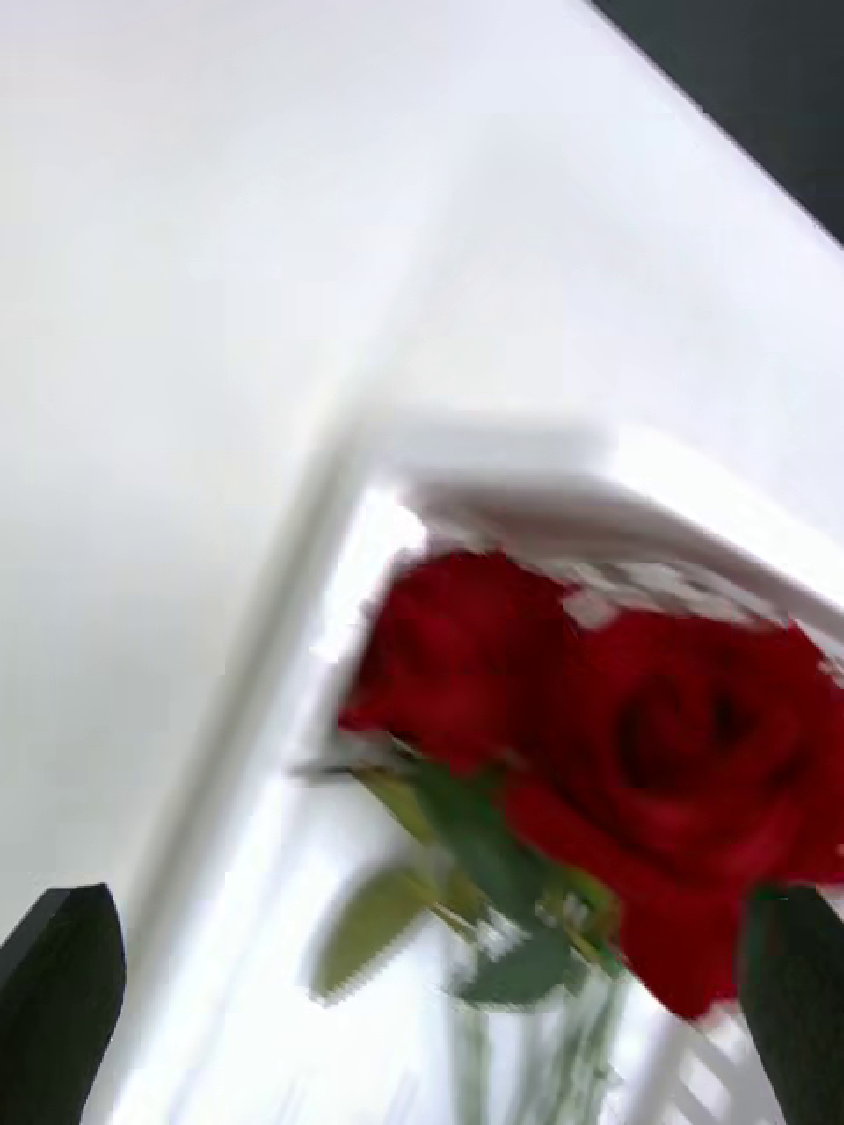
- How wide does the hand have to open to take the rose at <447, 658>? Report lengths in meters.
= 0.052
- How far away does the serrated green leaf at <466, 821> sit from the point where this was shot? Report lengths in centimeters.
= 21.6
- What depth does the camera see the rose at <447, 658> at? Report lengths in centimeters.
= 19.8
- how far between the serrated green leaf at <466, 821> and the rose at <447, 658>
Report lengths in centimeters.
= 5.7
